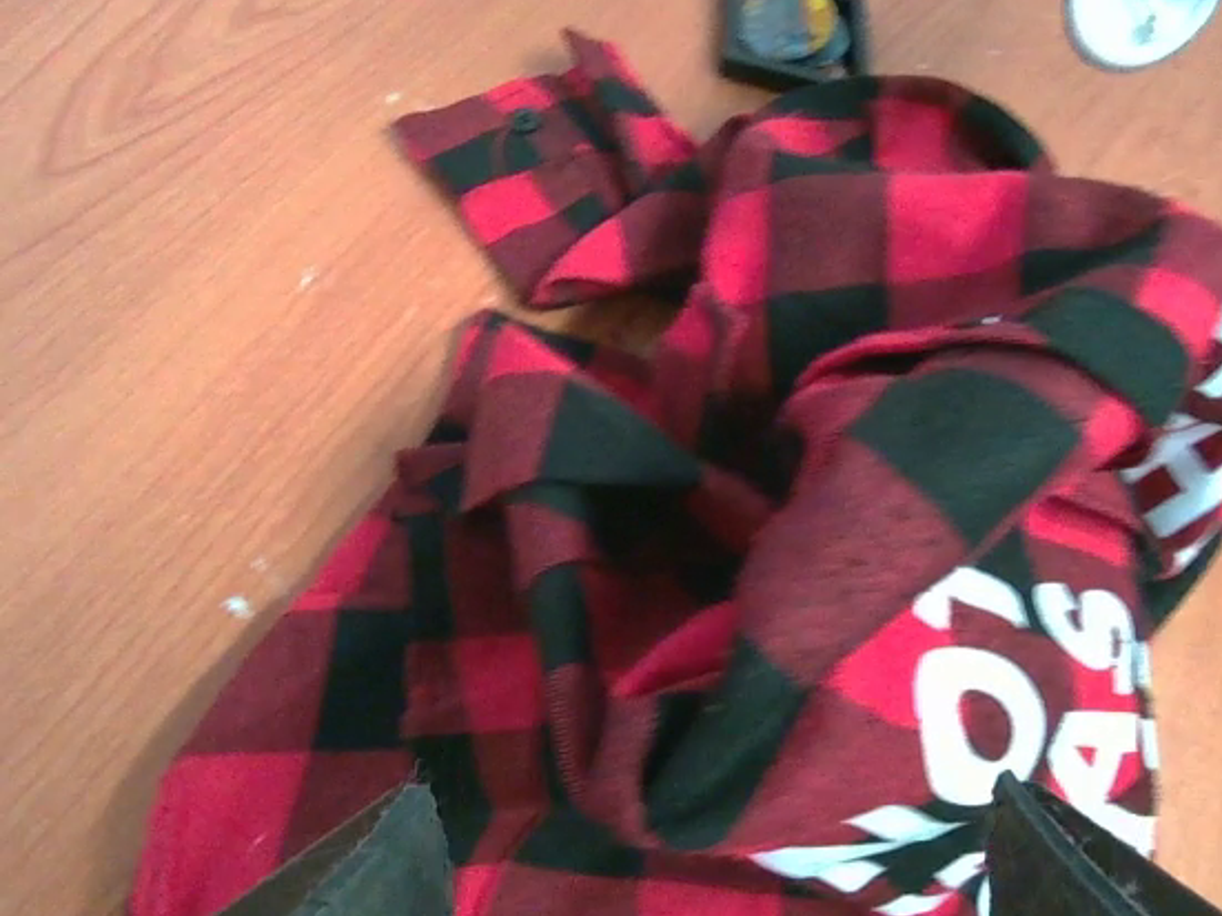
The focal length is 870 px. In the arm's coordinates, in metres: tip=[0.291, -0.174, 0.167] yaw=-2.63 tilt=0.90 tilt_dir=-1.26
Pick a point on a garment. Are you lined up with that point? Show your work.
Garment: pixel (617, 664)
Spot straight below the gripper: (581, 893)
Offset right in the picture ~ -0.002 m
Offset up in the picture ~ 0.039 m
Picture right, in the arm's axes = (cos(yaw), sin(yaw)) = (cos(-2.63), sin(-2.63)) = (-0.872, -0.490)
Picture up, in the arm's axes = (-sin(yaw), cos(yaw)) = (0.490, -0.872)
Move = offset right * picture right + offset up * picture up = -0.002 * (-0.872, -0.490) + 0.039 * (0.490, -0.872) = (0.021, -0.033) m
Goal = tip + move = (0.291, -0.174) + (0.021, -0.033) = (0.312, -0.207) m
Distance to move = sqrt(0.021**2 + (-0.033)**2) = 0.039 m
Lined up (within 0.02 m)? 0.039 >= 0.02, so no
